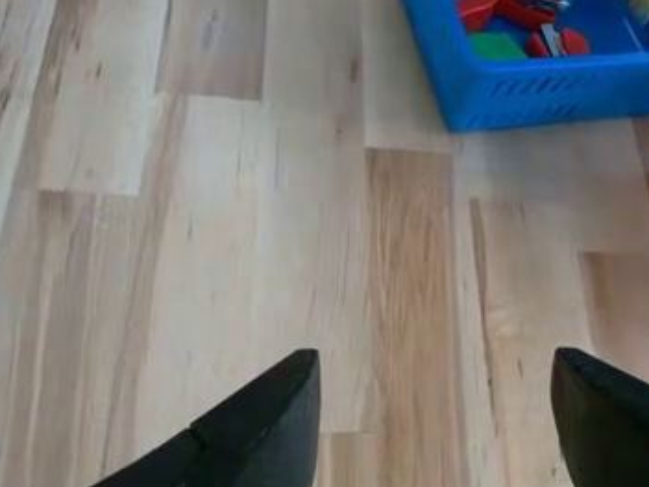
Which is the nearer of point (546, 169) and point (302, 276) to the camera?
point (302, 276)

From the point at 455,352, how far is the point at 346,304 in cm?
4.5

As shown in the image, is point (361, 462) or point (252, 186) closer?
point (361, 462)

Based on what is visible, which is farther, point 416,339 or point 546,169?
point 546,169

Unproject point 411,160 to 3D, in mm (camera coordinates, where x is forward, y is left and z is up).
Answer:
(259, -38, 36)

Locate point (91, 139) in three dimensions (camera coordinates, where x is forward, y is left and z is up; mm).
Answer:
(245, 90, 40)

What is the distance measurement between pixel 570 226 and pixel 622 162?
0.163 feet

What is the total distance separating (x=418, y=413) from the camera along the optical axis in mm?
211

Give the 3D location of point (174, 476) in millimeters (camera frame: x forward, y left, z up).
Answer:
(64, 16, -25)

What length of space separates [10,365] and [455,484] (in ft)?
0.51

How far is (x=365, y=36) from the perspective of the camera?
0.29 meters

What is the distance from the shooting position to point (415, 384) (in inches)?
8.51

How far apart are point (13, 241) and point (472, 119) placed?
18.4 centimetres

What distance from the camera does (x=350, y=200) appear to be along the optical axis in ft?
0.81

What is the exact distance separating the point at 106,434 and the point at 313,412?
0.13m

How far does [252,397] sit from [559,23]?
0.29 m

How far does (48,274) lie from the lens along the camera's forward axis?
0.22 meters

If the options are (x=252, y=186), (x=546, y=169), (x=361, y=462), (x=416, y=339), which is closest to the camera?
(x=361, y=462)

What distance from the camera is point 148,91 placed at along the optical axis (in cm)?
25.8

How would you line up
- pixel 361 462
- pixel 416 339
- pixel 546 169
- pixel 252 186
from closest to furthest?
pixel 361 462
pixel 416 339
pixel 252 186
pixel 546 169

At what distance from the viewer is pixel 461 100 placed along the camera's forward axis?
243mm

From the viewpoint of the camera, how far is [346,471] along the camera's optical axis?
201 mm

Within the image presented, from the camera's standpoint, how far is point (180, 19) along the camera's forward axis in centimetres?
27.7
